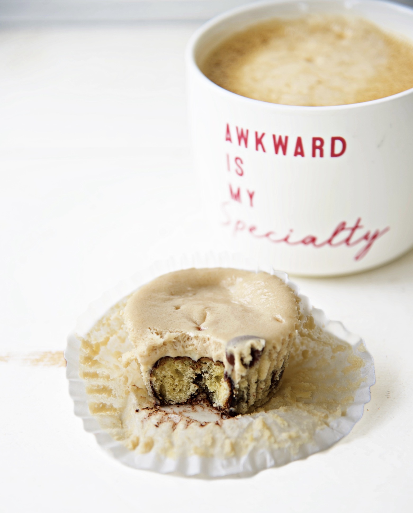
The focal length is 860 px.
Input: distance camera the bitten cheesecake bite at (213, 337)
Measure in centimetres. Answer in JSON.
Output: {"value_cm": 29.7}
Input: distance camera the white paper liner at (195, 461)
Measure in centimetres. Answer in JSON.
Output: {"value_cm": 28.3}
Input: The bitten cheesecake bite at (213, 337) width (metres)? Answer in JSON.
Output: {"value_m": 0.059}
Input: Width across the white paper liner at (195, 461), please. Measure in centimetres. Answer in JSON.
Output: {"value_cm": 10.4}
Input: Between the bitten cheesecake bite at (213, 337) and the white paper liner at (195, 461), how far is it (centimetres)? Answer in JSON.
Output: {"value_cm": 4.2}
